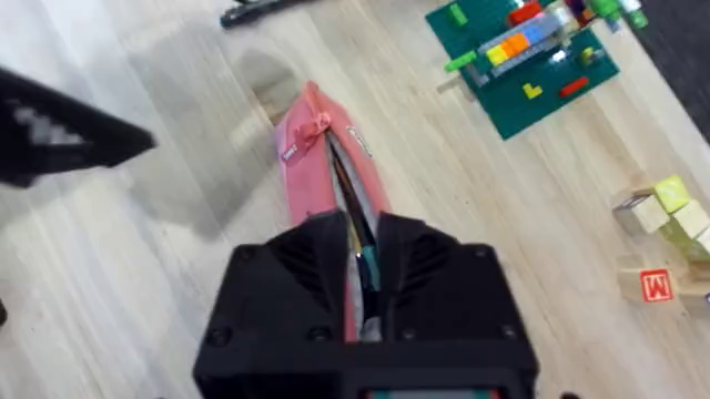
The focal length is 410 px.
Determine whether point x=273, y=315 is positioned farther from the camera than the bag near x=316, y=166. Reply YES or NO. NO
